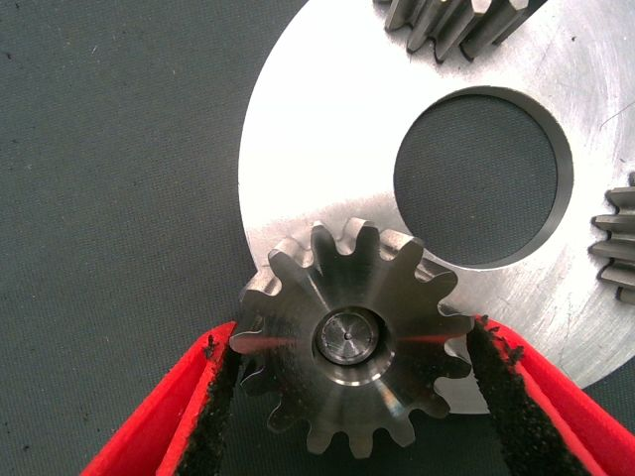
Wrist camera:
the point at (48, 126) camera distance - 109 millimeters
farther target (the larger gear @ (350, 382), the silver plate @ (317, 150)) - the silver plate
lens-to-point at (292, 64) distance - 100 millimeters
real distance the silver plate @ (317, 150) to the larger gear @ (350, 382) - 59 millimeters
depth to the point at (345, 213) - 105 millimeters
distance camera to the point at (393, 37) - 99 millimeters
viewer distance to the point at (323, 168) - 103 millimeters
the point at (393, 37) to the point at (292, 64) straight line - 28 millimeters
